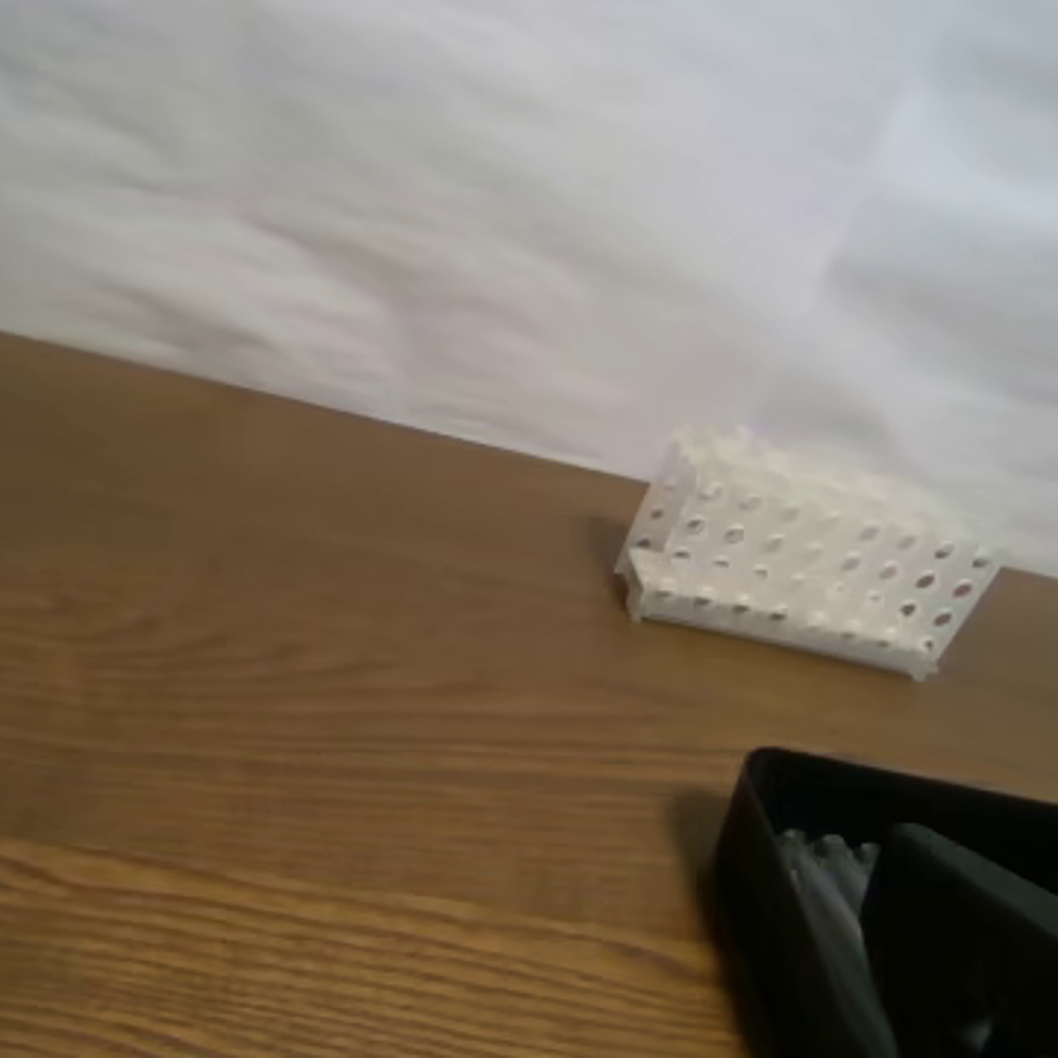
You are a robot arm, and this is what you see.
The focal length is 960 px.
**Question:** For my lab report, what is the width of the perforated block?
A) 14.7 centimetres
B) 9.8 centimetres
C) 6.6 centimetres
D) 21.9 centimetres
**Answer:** B)

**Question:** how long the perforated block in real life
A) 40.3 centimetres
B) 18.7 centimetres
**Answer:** B)

